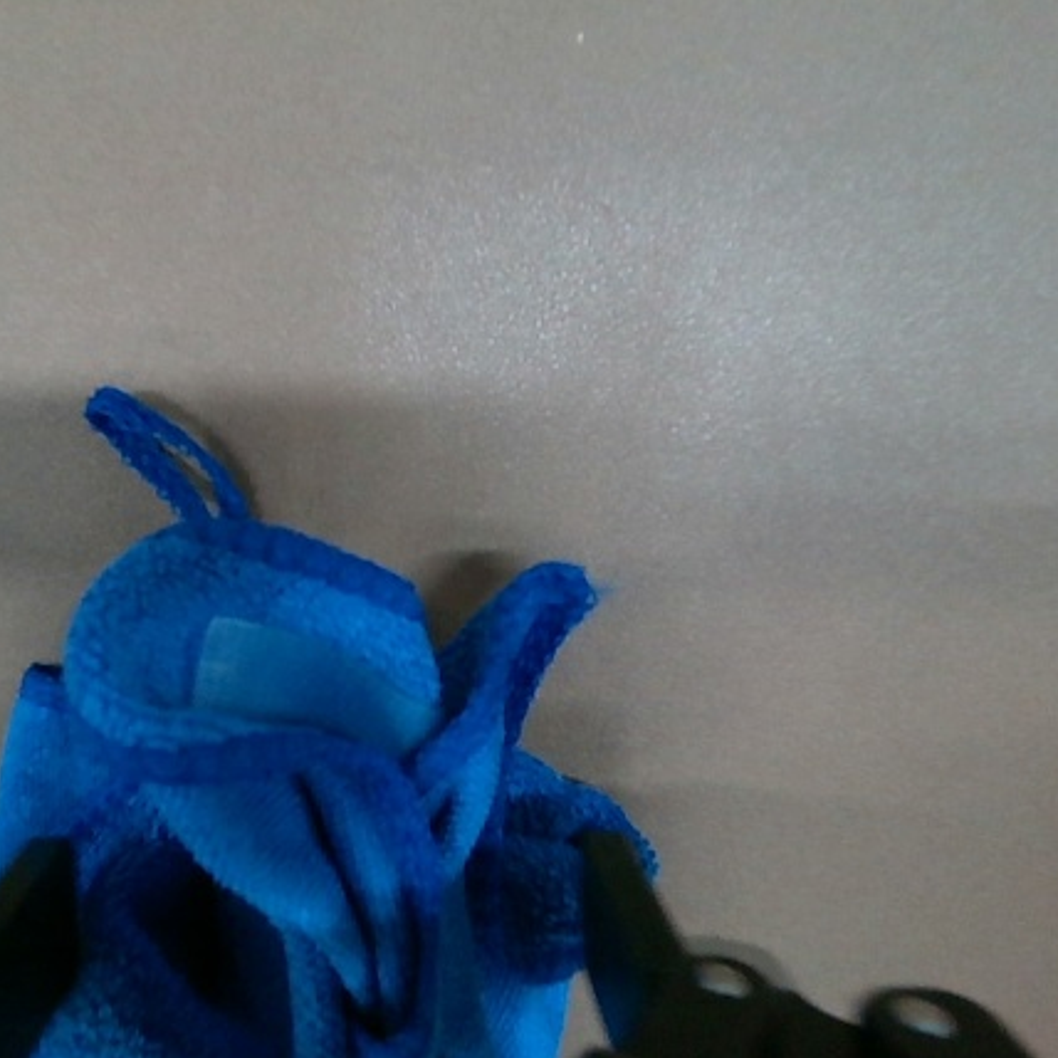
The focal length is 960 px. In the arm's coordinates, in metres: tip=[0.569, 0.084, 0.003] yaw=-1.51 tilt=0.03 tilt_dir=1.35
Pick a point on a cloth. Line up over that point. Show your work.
Cloth: pixel (310, 831)
Where the gripper would land: (328, 861)
Gap right in the image ≈ 0.003 m
Gap up in the image ≈ 0.026 m
Image right, in the arm's axes = (cos(yaw), sin(yaw)) = (cos(-1.51), sin(-1.51)) = (0.061, -0.998)
Image up, in the arm's axes = (-sin(yaw), cos(yaw)) = (0.998, 0.061)
Move = gap right × image right + gap up × image up = 0.003 × (0.061, -0.998) + 0.026 × (0.998, 0.061) = (0.026, -0.001) m
New position = tip + move = (0.569, 0.084) + (0.026, -0.001) = (0.595, 0.083) m
Distance to move = √(0.026² + (-0.001)²) = 0.026 m
Already lined up (within 0.02 m)? 0.026 ≥ 0.02, so no
